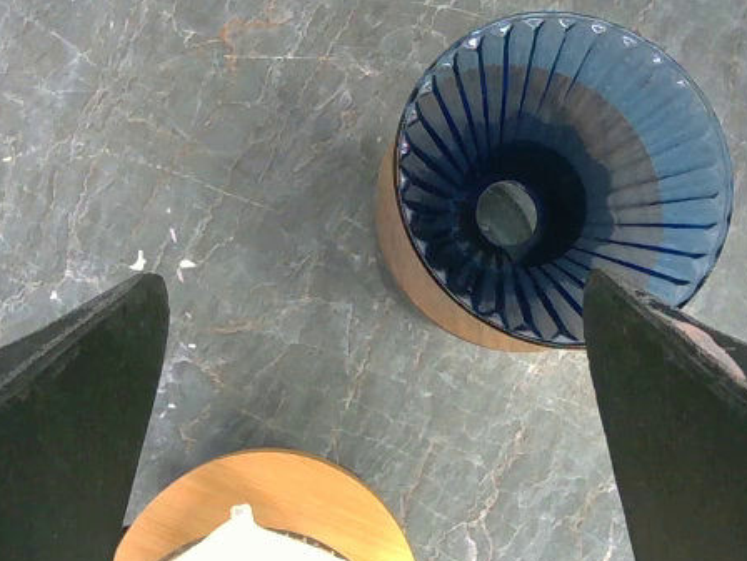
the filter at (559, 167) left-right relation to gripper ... right
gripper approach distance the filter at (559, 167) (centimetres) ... 8.9
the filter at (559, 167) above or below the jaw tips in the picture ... above
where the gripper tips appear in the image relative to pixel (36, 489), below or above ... above
